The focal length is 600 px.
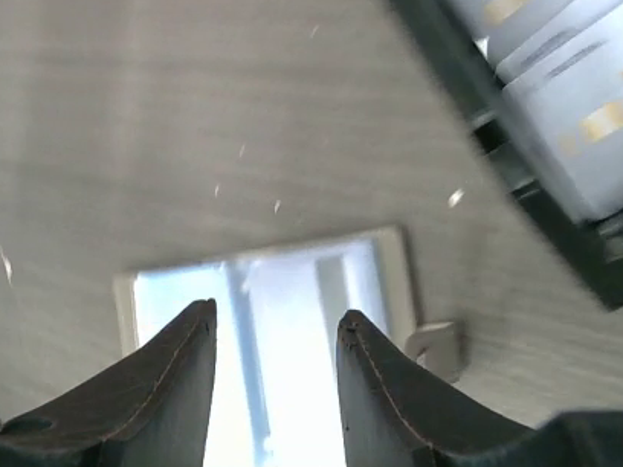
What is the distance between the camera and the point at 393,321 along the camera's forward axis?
0.24 metres

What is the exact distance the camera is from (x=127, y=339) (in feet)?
1.03

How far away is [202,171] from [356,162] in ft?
0.27

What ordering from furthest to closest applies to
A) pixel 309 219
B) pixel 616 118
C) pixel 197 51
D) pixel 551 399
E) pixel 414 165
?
pixel 197 51
pixel 309 219
pixel 414 165
pixel 551 399
pixel 616 118

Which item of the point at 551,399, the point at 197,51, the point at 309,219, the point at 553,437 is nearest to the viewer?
the point at 553,437

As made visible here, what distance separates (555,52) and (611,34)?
16 mm

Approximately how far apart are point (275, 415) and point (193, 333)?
0.15 metres

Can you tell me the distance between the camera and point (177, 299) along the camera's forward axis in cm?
29.1

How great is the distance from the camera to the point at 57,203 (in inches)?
13.28

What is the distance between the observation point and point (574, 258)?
0.16 meters

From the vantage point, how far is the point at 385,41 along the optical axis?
0.805ft

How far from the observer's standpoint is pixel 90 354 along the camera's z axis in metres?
0.33

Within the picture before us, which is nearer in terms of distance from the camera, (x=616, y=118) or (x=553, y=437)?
(x=553, y=437)

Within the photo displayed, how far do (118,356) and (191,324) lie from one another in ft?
0.69

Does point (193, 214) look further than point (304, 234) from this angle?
Yes

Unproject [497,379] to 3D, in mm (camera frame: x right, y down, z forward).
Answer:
(70, 55, 226)

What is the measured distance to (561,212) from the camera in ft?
0.50

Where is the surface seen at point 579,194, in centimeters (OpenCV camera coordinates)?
(8.6, -1.2, 19.5)

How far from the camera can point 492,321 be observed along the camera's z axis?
22.7cm

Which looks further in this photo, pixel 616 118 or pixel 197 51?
pixel 197 51

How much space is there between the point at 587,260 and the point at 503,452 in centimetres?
13.3

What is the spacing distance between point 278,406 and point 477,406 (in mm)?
183

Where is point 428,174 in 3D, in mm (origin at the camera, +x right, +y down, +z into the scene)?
(46, -23, 238)
